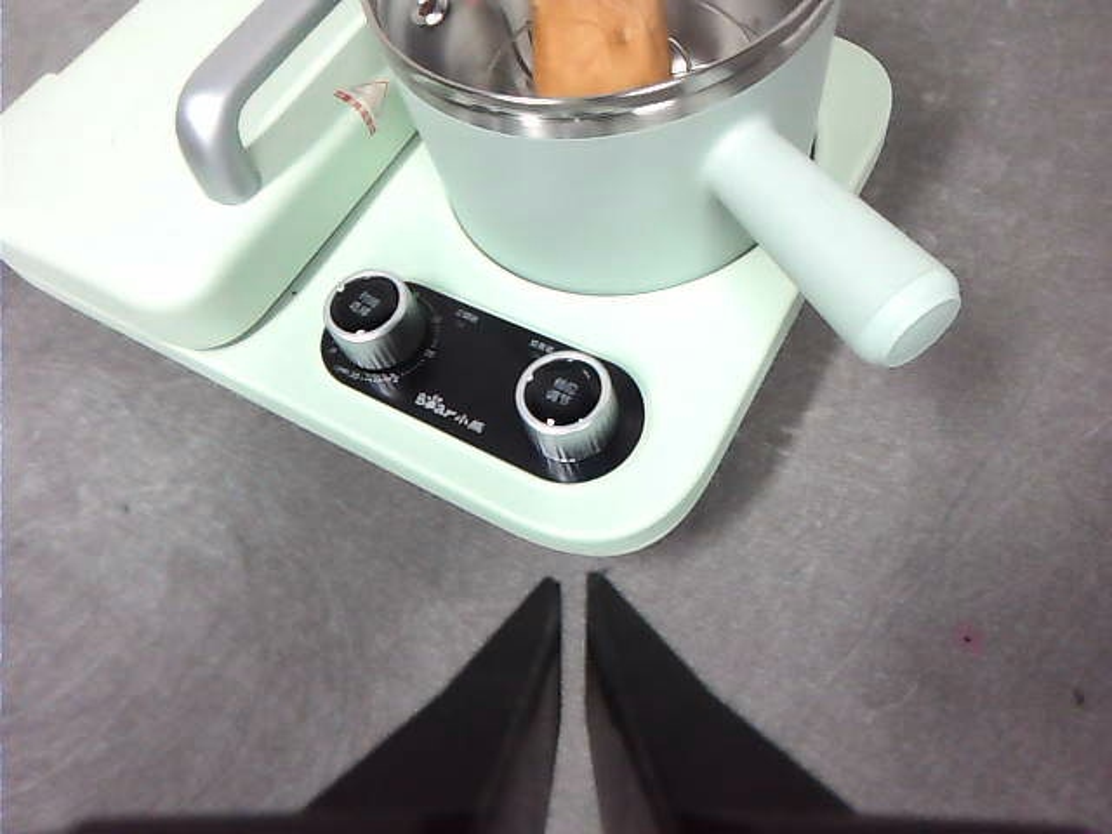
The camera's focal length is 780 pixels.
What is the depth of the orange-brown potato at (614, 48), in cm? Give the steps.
Real size ≈ 4.7 cm
Endpoints: (534, 48), (669, 48)
Size in the image = 669 - 534 = 135 px
Depth = focal length * real size / size in the image = 780 * 4.7 / 135 = 27.2 cm
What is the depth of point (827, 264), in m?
0.220
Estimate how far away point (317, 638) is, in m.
0.315
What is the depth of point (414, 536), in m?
0.330
